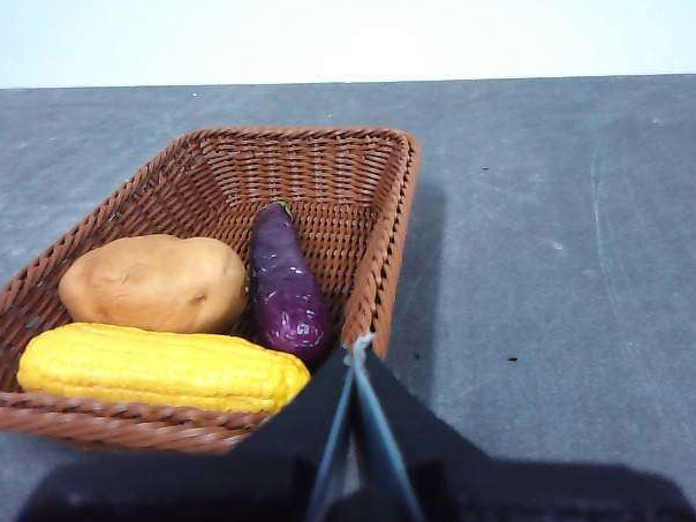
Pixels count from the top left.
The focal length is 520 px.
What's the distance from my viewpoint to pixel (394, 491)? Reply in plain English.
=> Its depth is about 81 millimetres.
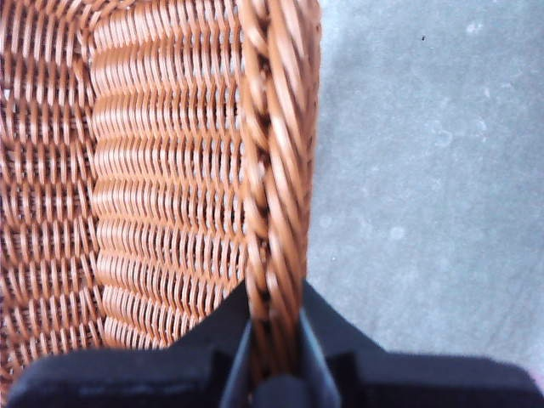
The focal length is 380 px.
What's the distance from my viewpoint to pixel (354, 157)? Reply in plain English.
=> Its depth is about 335 millimetres.
